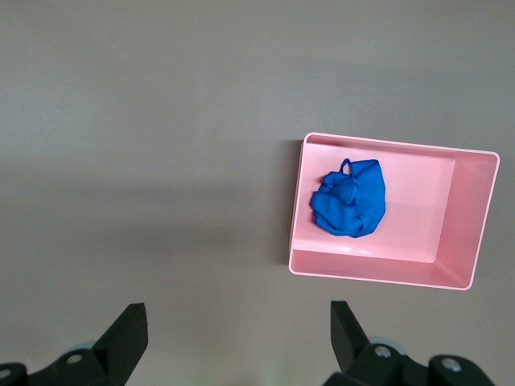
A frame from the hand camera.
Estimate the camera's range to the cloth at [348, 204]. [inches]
22.7 in
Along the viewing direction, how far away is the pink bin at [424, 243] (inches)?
24.9 in
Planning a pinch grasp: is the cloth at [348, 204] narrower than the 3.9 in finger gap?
No
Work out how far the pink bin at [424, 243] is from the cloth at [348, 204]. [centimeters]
19.9 cm
